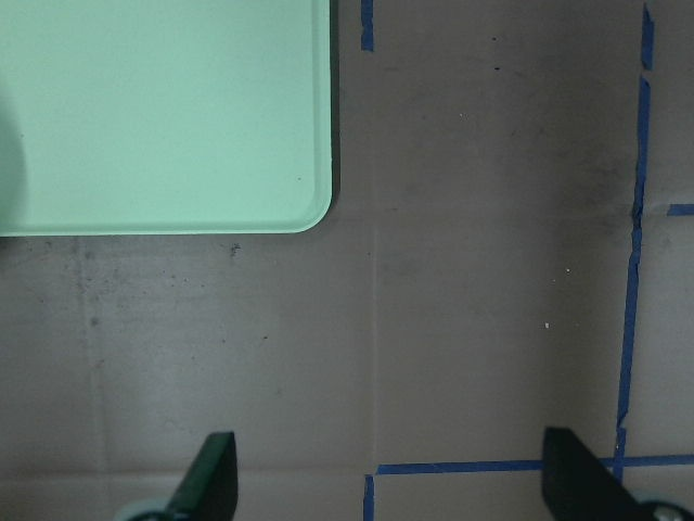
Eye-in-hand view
How far vertically does the rectangular mint-green tray @ (157, 116) sit from the gripper's forward line, in the gripper's own frame? (Unit: centimetres) Roughly is fine. -> Estimate: 15 cm up.
How much does the wrist need to advance for the fingertips to be even with the rectangular mint-green tray @ (157, 116)? (Unit: centimetres) Roughly is fine. -> 27 cm more.
does the tool need to go right to center on the rectangular mint-green tray @ (157, 116)
Return a boolean. -> false
